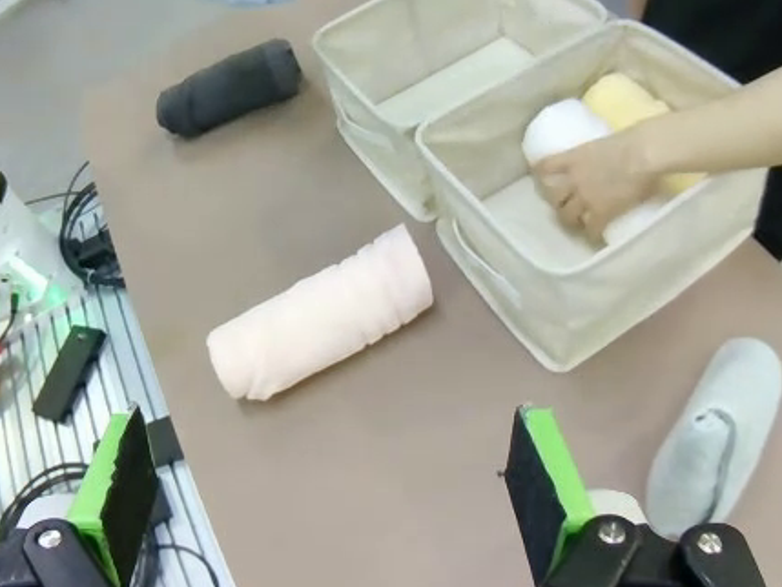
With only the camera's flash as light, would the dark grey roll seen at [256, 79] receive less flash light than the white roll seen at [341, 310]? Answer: yes
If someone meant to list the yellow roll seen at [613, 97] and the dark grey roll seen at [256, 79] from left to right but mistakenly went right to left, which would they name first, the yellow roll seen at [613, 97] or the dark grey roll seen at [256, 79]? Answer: the yellow roll
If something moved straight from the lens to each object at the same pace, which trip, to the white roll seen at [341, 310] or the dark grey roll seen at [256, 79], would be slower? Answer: the dark grey roll
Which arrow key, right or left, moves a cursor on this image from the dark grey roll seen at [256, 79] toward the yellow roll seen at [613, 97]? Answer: right
